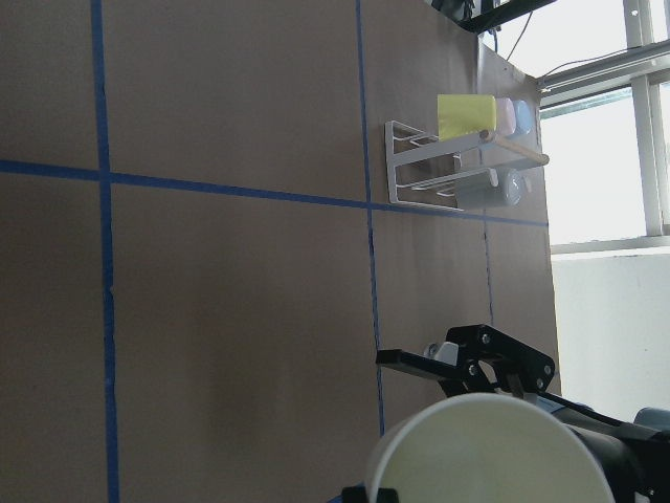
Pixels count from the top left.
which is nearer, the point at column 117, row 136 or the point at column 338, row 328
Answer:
The point at column 117, row 136
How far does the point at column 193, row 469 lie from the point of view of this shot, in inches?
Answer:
19.2 inches
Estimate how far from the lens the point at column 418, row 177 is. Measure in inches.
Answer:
33.3 inches
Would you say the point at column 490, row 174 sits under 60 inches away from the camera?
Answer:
Yes
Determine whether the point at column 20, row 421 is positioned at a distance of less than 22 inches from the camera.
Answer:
Yes
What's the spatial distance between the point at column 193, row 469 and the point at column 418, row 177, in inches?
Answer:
22.7 inches
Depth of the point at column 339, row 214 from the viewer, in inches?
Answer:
27.0 inches
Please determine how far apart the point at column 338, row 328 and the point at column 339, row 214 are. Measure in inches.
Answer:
6.3 inches
